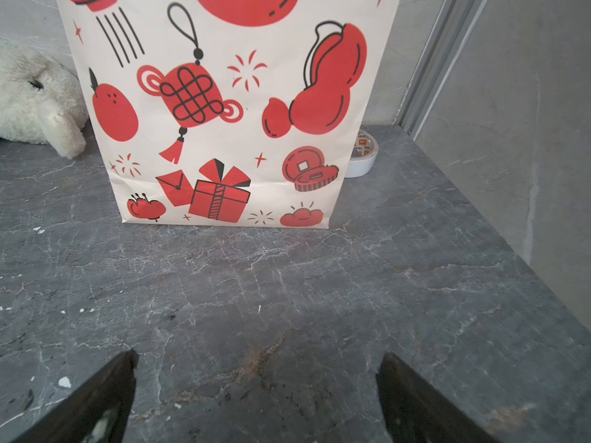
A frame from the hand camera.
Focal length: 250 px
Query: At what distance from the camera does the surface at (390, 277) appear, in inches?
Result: 9.3in
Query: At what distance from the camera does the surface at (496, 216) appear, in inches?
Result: 14.4in
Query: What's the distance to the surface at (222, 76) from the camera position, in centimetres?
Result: 14.4cm
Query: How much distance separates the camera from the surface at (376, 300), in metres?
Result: 0.219m
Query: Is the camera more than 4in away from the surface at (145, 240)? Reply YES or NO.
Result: YES
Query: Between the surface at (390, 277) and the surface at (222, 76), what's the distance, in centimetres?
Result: 20.3cm
